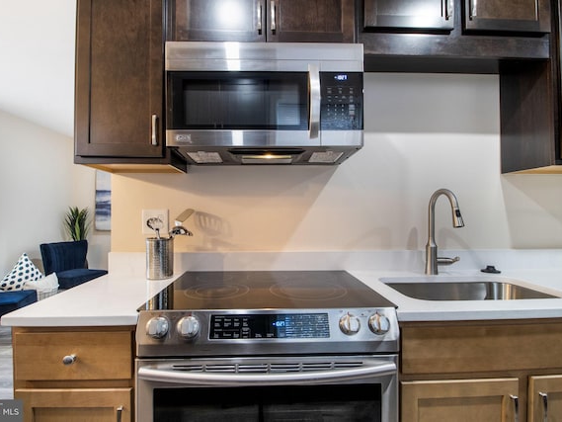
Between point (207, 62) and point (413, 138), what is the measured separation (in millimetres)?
1146

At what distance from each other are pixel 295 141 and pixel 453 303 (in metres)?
0.82

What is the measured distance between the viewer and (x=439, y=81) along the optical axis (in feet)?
5.64

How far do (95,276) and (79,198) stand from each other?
1.81m

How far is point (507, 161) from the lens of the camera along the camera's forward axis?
1697 millimetres

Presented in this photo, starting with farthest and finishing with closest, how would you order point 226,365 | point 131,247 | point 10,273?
point 10,273
point 131,247
point 226,365

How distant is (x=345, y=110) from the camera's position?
123 cm

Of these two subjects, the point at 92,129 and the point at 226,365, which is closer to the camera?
the point at 226,365

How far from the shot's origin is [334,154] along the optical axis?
1.41m

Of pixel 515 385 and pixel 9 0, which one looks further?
pixel 9 0

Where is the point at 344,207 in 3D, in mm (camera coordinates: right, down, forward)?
(342, -21, 1693)

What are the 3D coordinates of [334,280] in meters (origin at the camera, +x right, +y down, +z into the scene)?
(0.24, 0.32, 1.43)

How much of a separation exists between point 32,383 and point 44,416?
11cm

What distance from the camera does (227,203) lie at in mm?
1649

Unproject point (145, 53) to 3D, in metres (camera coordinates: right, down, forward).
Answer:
(-0.56, -0.65, 1.26)

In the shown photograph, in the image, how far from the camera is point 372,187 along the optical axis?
1701 millimetres

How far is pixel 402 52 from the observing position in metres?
1.38

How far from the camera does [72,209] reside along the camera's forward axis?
4.92 meters

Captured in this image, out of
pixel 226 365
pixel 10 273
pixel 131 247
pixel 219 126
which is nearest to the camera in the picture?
pixel 226 365

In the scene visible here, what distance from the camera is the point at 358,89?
123 centimetres

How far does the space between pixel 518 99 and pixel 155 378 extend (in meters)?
2.02

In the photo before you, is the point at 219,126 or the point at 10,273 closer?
the point at 219,126

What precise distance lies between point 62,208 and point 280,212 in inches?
189
